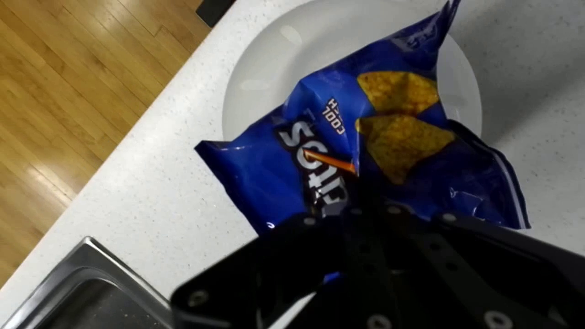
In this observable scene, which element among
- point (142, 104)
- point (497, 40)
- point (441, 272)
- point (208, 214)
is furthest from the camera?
point (142, 104)

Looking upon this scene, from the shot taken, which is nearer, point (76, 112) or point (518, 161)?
point (518, 161)

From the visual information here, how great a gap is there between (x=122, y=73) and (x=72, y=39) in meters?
0.22

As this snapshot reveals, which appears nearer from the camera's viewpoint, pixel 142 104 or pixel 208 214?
pixel 208 214

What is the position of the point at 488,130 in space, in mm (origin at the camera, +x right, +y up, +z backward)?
(189, 29, -326)

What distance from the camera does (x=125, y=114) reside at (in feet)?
4.44

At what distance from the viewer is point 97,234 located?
454 mm

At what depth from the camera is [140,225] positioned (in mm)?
437

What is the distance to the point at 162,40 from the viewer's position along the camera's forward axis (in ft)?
4.01

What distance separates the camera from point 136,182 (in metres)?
0.41

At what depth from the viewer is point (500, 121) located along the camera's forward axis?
321 mm

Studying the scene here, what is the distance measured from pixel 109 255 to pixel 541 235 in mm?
531

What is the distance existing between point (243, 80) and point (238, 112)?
27 mm

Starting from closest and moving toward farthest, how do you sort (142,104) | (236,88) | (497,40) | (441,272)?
(441,272) < (236,88) < (497,40) < (142,104)

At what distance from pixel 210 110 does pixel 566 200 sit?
1.242 ft

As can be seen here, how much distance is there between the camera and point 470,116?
0.25 m

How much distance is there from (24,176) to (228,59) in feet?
5.55

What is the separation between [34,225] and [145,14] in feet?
3.92

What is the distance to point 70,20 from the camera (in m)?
1.25

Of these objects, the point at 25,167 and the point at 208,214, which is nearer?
the point at 208,214

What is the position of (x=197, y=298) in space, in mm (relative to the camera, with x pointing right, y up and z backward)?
(-25, -36, -86)

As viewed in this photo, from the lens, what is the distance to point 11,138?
4.846 ft

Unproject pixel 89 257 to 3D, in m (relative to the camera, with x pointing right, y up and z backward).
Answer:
(-0.289, -0.136, -0.468)
